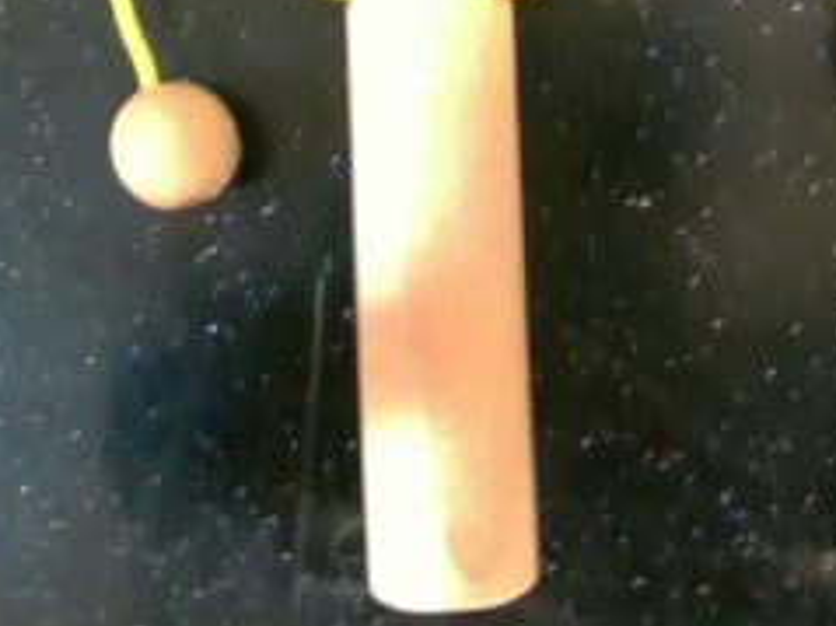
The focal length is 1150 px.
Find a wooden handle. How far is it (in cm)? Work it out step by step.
Location: (449, 505)
Opposite edges: (357, 270), (521, 262)
Size in pixels = √((521 − 357)² + (270 − 262)²) = 164 px
Physical size ≈ 1.4 cm
Depth = focal length × physical size ÷ size in pixels = 1150 × 1.4 ÷ 164 = 9.8 cm
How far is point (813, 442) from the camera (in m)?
0.109
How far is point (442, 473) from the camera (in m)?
0.092
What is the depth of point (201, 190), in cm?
10.2
